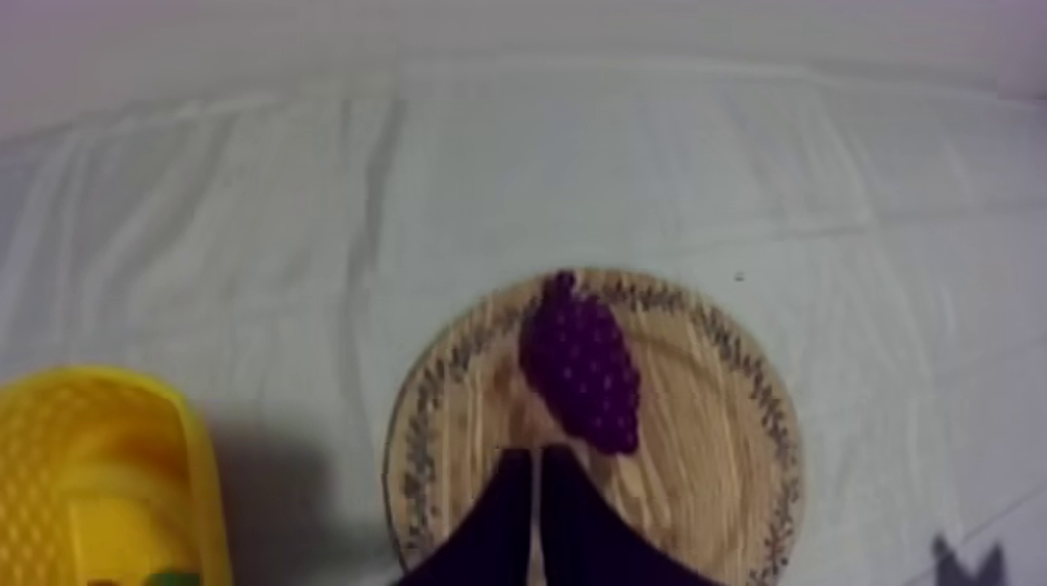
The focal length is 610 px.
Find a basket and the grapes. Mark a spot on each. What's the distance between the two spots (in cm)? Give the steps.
Basket: pixel (88, 477), depth: about 37.2 cm
Grapes: pixel (581, 367), depth: about 45.5 cm
Offset across the image: about 40.1 cm
Depth offset = 45.5 - 37.2 = 8.3 cm
Distance = sqrt(offset across the image^2 + depth offset^2) = sqrt(40.1^2 + 8.3^2) = 40.9 cm
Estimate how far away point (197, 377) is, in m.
0.434
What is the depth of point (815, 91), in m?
0.671
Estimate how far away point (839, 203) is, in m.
0.587
